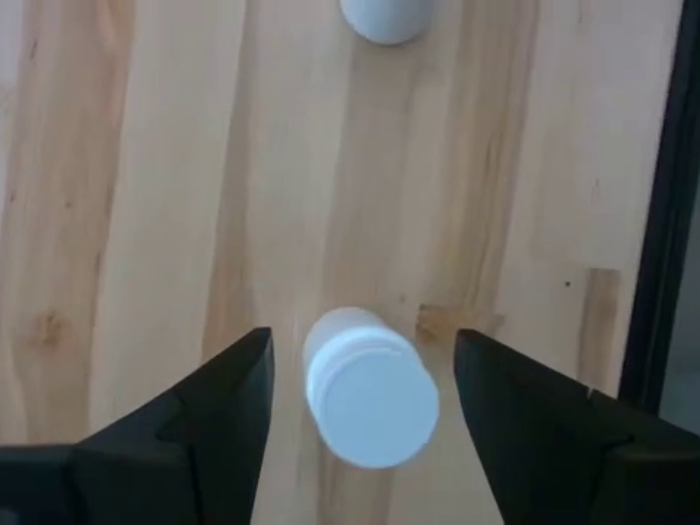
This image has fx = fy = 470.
side offset from the fingertips to the white pill bottle located at (x=372, y=394) - Right: 4 millimetres
camera depth of the white pill bottle located at (x=372, y=394) - 140 millimetres
wrist cam up-down from the gripper axis to the white pill bottle located at (x=372, y=394) - Down: 28 millimetres
